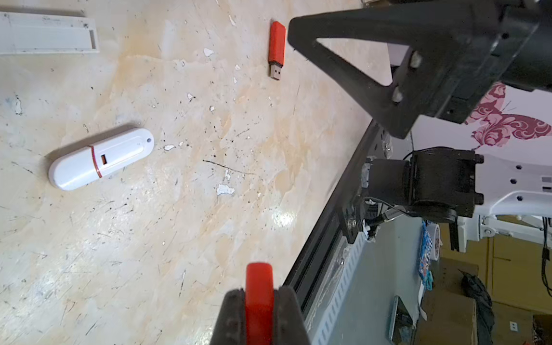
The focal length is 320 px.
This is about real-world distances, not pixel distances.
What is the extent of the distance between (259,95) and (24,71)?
190mm

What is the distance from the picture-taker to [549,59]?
6.41 inches

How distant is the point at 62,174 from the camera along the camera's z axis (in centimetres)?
15.7

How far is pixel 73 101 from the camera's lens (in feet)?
0.54

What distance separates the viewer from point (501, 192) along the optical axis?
381 mm

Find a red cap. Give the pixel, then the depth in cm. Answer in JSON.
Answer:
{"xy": [258, 279], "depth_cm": 10.0}

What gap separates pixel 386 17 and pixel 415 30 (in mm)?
13

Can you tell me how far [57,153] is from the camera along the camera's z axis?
160 millimetres

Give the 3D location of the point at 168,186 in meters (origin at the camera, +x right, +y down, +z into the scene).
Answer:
(-0.075, 0.008, 0.221)

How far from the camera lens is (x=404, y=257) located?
2.495 feet

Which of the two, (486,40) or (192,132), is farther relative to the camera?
(192,132)

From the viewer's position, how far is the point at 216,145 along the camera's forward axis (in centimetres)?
25.7

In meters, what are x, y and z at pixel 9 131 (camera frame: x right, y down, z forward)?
(-0.124, -0.018, 0.141)

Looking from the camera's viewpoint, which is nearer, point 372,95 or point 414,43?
point 414,43

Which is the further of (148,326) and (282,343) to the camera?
(148,326)

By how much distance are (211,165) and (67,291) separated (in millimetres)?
119

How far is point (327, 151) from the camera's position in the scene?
1.394 feet

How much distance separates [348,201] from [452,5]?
348 mm
